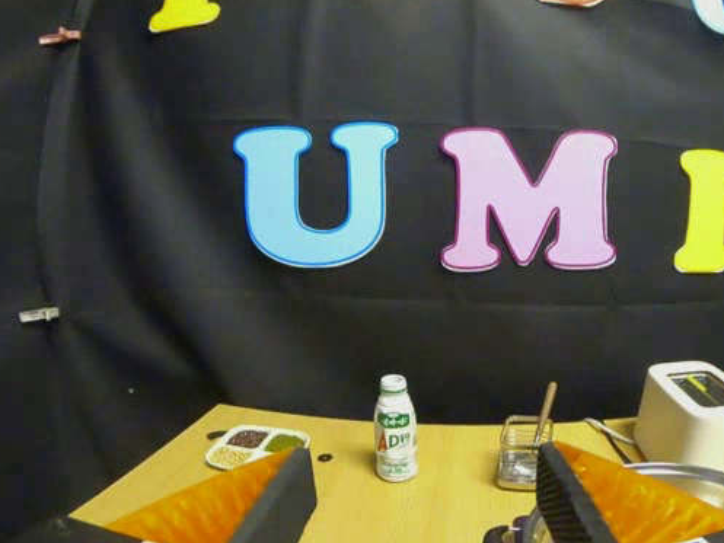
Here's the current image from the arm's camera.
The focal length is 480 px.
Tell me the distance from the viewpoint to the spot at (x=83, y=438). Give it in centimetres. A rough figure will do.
96

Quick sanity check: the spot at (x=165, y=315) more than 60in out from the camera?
No

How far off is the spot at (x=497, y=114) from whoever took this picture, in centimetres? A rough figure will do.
83

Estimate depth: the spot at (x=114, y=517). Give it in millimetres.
510

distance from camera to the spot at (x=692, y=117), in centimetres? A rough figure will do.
74

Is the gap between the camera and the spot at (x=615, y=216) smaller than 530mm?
No

